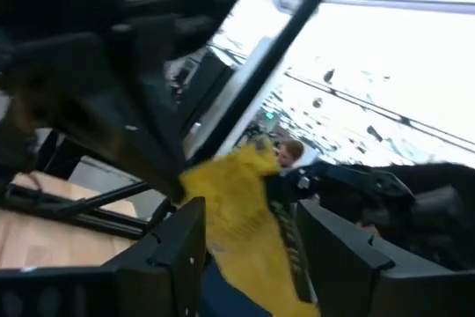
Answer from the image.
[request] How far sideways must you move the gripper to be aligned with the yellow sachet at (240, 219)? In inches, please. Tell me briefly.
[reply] 0.2 inches to the left, roughly.
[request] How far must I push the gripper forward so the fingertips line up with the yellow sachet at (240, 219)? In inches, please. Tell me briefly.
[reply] It's 0.5 inches.
